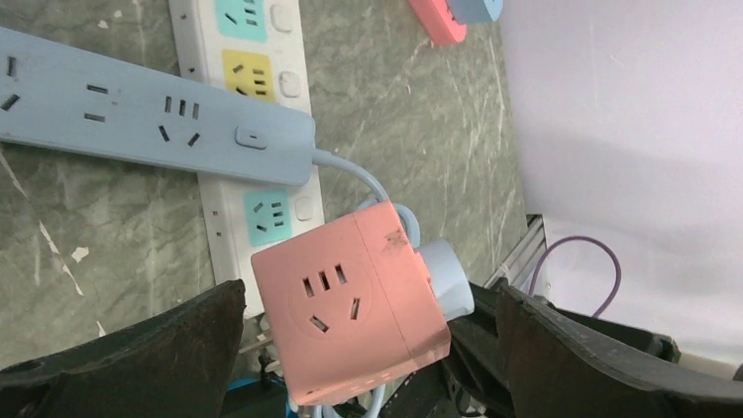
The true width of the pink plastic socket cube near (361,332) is 59 millimeters.
